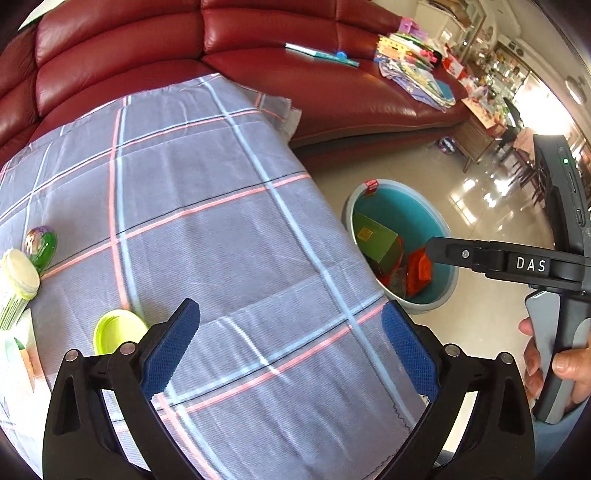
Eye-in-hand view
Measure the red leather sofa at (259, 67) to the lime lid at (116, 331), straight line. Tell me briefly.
Close to 76.6 cm.
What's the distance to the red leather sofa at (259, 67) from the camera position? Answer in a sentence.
The depth is 56.9 cm.
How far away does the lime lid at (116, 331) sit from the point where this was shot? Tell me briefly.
13.6 cm.
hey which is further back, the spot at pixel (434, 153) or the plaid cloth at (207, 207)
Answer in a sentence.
The spot at pixel (434, 153) is the farther one.
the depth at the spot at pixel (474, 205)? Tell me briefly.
About 120.9 cm.
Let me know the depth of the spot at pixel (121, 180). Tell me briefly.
Close to 20.5 cm.
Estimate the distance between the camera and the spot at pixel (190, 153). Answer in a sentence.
Its depth is about 24.1 cm.
